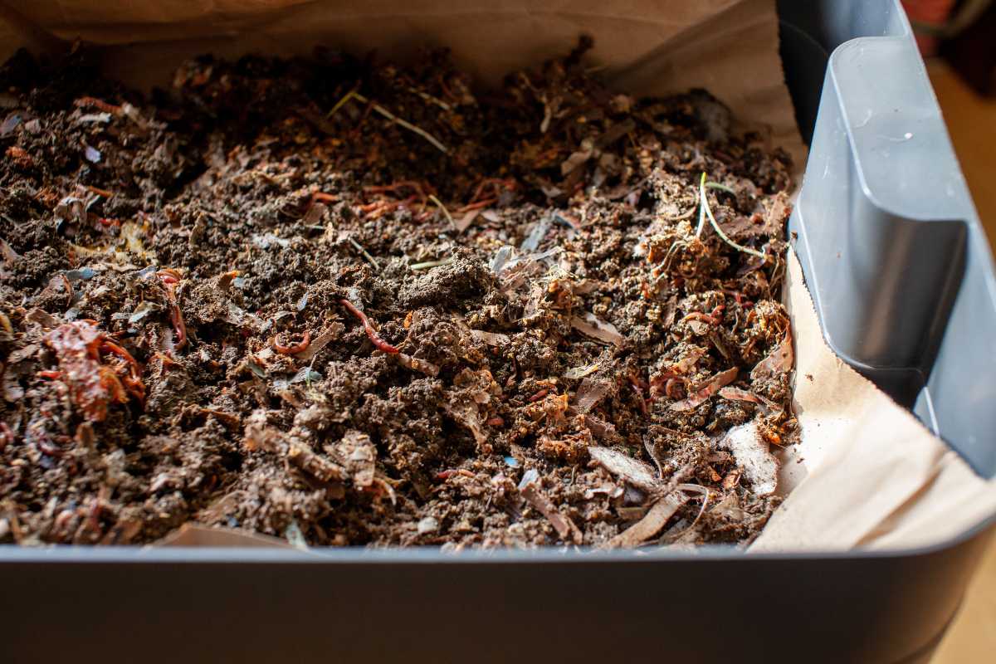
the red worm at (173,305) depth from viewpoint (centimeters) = 52.7
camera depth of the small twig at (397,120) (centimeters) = 63.7
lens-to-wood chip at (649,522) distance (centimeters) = 49.0
